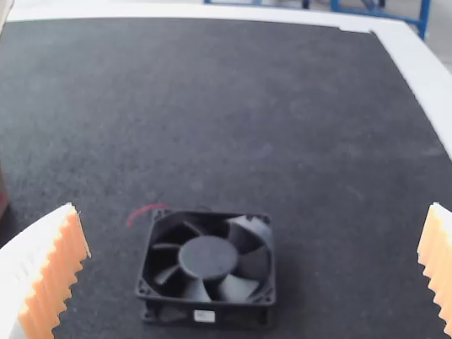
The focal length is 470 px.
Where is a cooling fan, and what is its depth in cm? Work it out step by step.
Position in the image: (208, 271)
Edges: (142, 266), (274, 272)
Size in the image = sqrt((274 - 142)^2 + (272 - 266)^2) = 132 px
Real size ≈ 9.2 cm
Distance from the camera = focal length * real size / size in the image = 470 * 9.2 / 132 = 32.8 cm
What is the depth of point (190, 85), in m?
0.654
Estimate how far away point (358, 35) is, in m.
0.925
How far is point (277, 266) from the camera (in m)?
0.357
